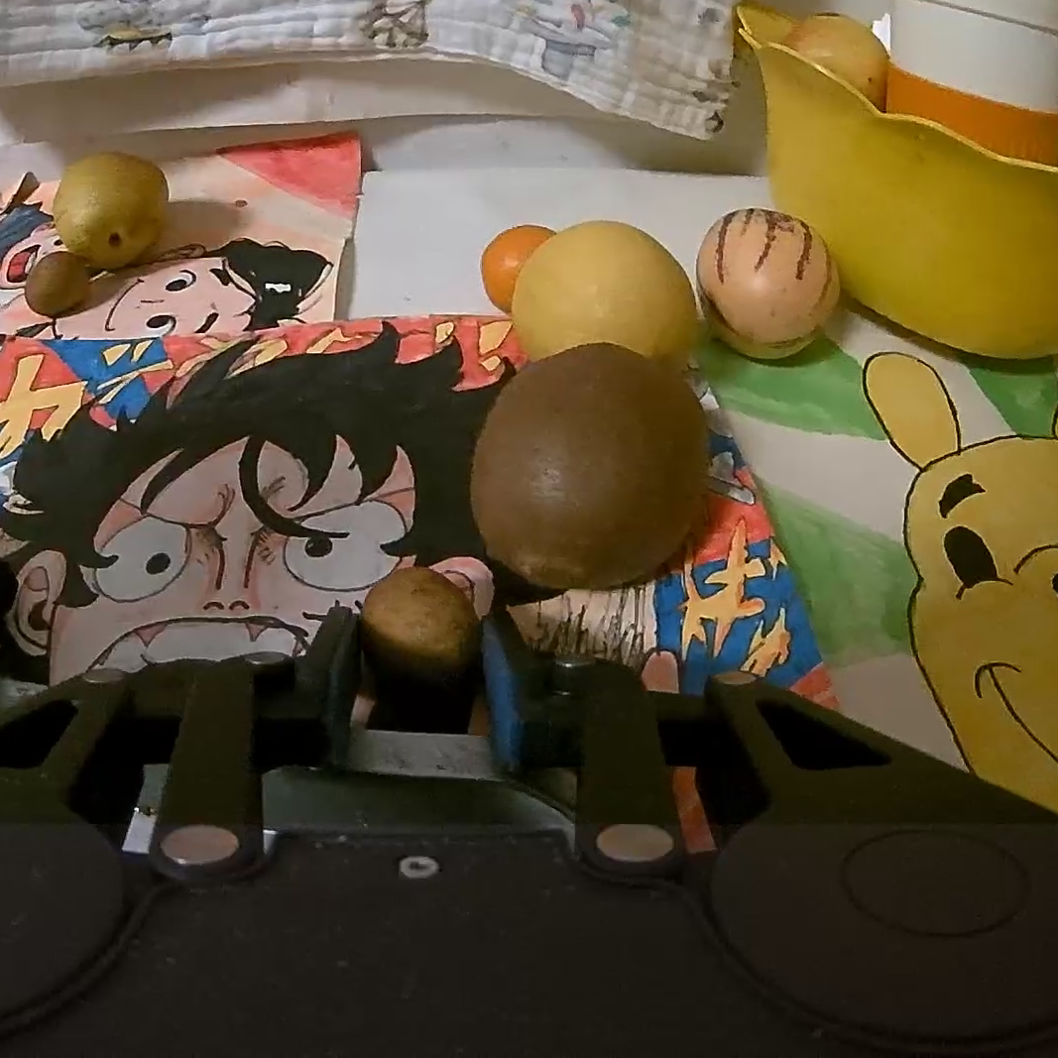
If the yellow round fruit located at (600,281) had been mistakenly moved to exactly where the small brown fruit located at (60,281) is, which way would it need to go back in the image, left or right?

right

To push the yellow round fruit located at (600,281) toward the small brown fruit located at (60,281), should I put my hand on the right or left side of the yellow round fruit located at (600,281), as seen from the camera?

right

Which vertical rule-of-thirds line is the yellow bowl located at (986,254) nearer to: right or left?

right

